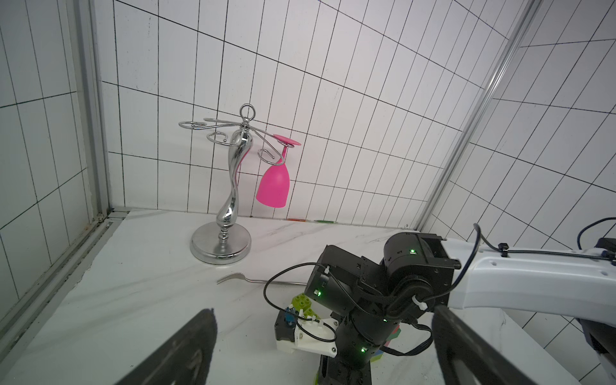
Query: For the log: distance between the point at (494, 178) and the point at (242, 27) in centimeters? Number only.
Result: 94.7
Query: What's the depth of the point at (227, 283) in this frame in centimeters? Number only.
Result: 47.3
Query: Work out how far the point at (111, 329) is from the camera's viewpoint. Use centimeters. Number only.
Result: 34.1
Query: How far does the point at (188, 75) lie from the point of view of this shot in centimeters? Number only.
Result: 54.0
Query: Distance to the point at (494, 178) exceeds distance to the point at (316, 289) by how much in centimeters? Number only.
Result: 54.1
Query: Find the depth of the point at (242, 27). Use centimeters. Number only.
Result: 52.9
Query: distance camera the point at (205, 92)
Use centimeters. Number only.
Result: 56.7
